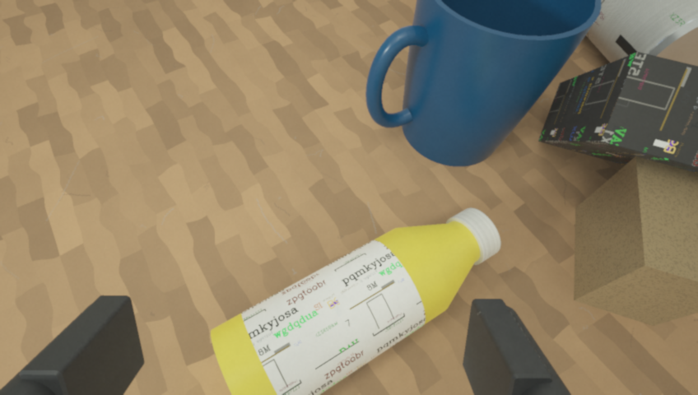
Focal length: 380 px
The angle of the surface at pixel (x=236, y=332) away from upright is 58°.
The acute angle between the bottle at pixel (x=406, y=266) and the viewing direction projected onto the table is 54°.
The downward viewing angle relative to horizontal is 59°.
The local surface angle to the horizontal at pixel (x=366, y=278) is 9°.
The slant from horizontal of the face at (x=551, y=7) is 88°.
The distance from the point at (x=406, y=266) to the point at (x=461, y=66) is 0.107 m.
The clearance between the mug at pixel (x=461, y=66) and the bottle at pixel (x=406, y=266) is 0.048 m.
